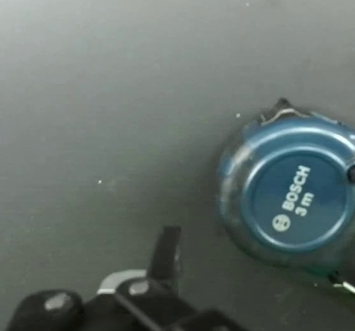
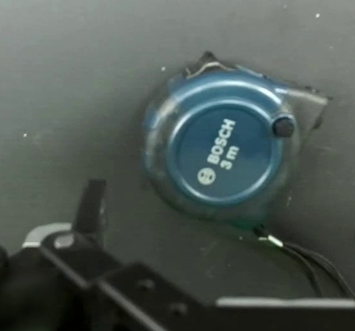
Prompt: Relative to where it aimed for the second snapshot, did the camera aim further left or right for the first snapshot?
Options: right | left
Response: left

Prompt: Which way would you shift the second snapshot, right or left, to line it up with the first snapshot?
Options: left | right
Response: right

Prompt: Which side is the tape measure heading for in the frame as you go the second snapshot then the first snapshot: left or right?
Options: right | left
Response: right

